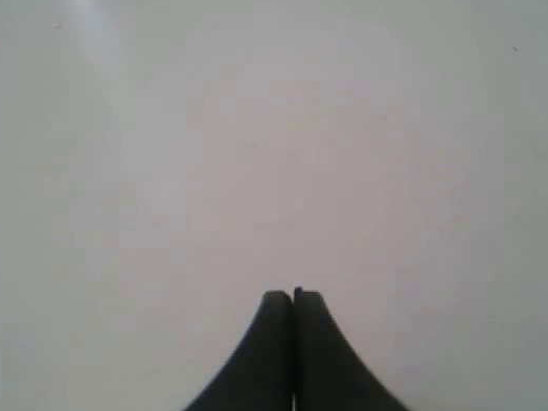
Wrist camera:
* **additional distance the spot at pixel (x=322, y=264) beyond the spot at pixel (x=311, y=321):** 0.167 meters
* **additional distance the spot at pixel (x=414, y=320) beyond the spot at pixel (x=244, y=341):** 0.152 meters
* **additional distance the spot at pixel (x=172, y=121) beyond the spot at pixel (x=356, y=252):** 0.078 meters
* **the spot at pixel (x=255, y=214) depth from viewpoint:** 0.292 meters
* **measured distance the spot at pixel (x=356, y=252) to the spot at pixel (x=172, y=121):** 0.159 meters
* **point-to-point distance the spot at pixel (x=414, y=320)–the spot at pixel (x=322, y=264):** 0.053 meters
